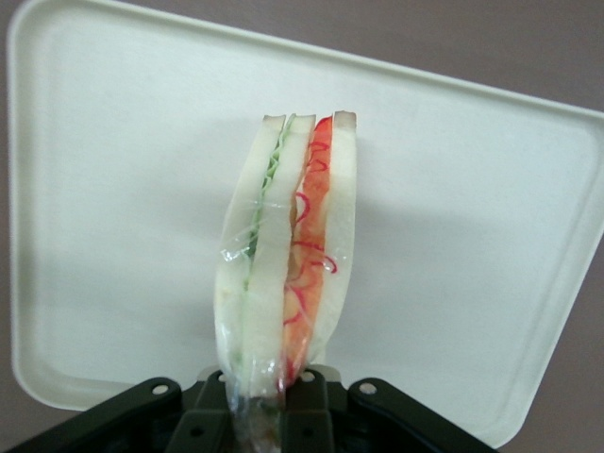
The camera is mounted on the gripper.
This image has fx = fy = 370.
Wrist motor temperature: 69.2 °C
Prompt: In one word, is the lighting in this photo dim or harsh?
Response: Dim

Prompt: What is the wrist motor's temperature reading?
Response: 69.2 °C

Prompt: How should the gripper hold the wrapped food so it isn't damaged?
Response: Gently, without squashing it

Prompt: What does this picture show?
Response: A plastic-wrapped sandwich with green and orange-red fillings is at the black gripper's jaws, over a cream tray on a brownish-grey surface.

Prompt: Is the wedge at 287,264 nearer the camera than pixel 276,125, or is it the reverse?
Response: the wedge at 287,264

